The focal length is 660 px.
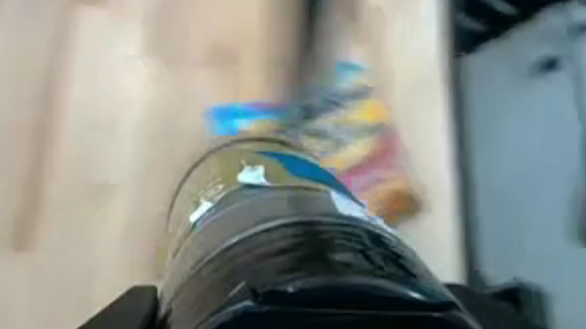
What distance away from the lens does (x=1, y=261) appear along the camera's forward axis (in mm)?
304

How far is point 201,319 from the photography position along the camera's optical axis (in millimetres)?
77

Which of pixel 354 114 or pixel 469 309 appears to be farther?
pixel 354 114

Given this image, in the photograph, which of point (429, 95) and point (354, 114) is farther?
point (429, 95)

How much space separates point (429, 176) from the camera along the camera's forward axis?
0.517 m

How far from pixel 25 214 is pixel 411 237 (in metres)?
0.274

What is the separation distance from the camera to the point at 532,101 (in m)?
2.348

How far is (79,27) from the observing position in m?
0.375

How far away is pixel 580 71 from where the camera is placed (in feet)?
8.616

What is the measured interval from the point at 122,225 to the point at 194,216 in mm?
246

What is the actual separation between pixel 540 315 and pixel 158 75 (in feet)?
0.982

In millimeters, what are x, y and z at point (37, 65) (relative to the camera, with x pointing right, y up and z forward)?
(-140, 54, 350)

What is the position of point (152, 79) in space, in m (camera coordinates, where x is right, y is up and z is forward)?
(-0.086, 0.051, 0.393)

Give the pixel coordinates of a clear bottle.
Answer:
(269,223)

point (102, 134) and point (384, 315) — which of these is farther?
point (102, 134)

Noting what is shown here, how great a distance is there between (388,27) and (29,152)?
0.325 meters

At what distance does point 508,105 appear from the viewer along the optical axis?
224.5cm

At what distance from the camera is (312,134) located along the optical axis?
0.403 m
